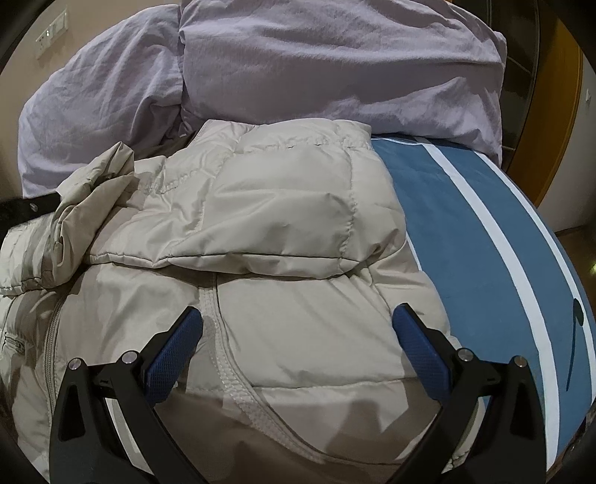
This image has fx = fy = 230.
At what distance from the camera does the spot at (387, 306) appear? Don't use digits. eleven centimetres
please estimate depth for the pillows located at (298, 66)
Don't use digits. twenty-three centimetres
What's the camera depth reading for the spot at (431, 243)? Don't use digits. seventeen centimetres
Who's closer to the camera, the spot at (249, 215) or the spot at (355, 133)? the spot at (249, 215)
